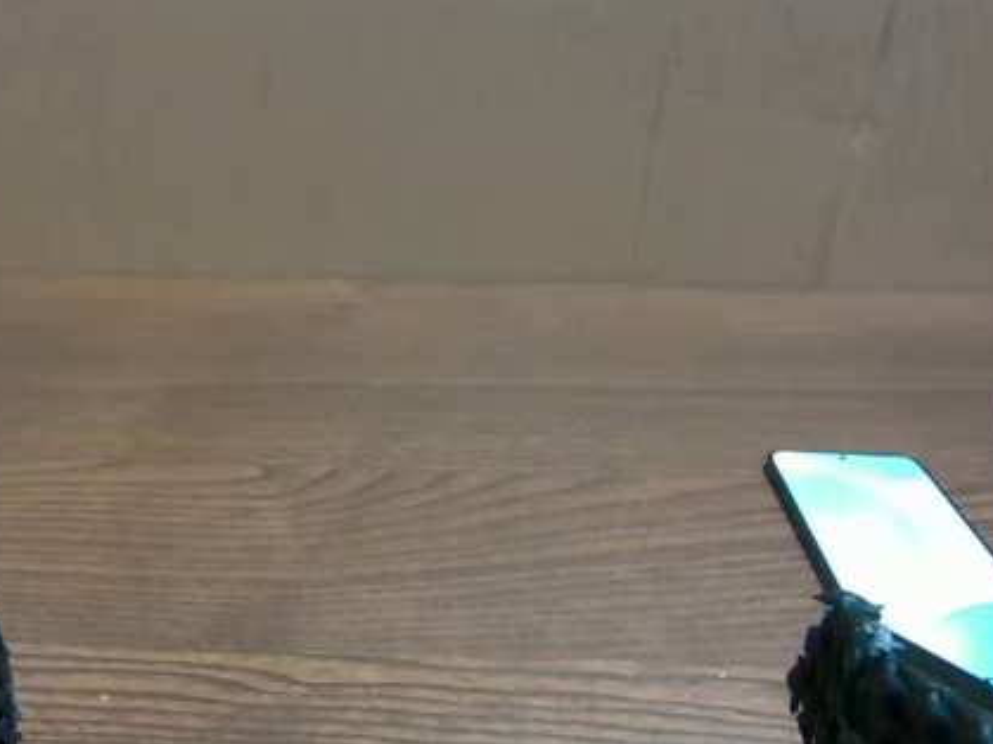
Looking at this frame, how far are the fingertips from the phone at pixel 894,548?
335 millimeters
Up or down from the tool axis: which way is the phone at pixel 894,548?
down
